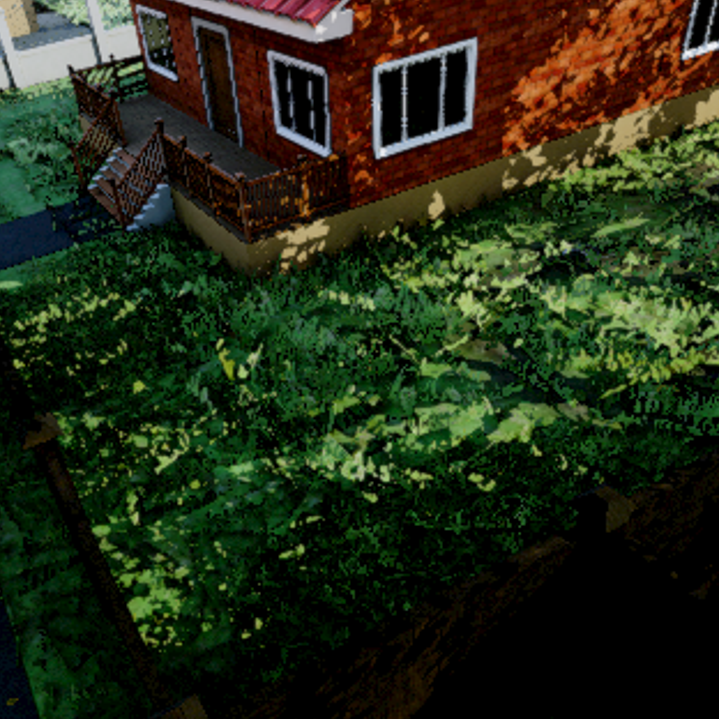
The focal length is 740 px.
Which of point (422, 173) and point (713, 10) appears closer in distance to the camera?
point (422, 173)

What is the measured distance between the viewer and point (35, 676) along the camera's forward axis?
6.64m

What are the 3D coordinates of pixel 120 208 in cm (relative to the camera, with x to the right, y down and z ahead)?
(-472, -288, 1452)

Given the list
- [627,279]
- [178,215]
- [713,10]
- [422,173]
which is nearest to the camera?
[627,279]

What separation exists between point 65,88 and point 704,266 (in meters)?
20.7

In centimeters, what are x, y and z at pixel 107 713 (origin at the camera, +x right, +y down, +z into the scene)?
(-237, 331, 628)

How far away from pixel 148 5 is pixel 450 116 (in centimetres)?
890

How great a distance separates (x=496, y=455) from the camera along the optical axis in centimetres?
902

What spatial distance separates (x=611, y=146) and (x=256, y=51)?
7.24 m

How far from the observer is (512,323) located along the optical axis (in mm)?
11284

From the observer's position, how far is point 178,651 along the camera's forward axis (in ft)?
22.3

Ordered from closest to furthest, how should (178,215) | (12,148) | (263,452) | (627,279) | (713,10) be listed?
(263,452) → (627,279) → (178,215) → (713,10) → (12,148)

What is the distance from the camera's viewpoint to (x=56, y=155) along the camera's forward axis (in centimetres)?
1926

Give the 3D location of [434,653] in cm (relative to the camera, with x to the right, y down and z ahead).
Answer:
(47, 188, 456)

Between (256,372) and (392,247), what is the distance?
3.92 meters

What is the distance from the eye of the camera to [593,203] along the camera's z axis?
1443 centimetres

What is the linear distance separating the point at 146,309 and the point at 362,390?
4.36 meters

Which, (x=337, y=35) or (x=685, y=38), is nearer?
(x=337, y=35)

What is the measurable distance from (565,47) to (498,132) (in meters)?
1.72

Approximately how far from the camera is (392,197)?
13.7 m

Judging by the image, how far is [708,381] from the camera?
32.7 feet

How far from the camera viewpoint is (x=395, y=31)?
40.3 feet

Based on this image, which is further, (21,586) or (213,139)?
(213,139)
